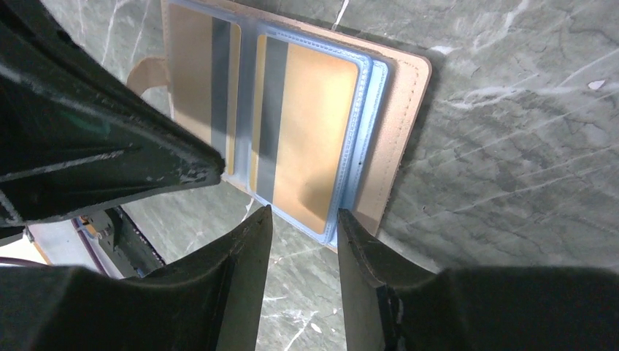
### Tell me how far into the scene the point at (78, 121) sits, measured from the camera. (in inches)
4.8 inches

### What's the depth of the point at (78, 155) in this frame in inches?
4.9 inches

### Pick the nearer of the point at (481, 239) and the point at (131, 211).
the point at (481, 239)

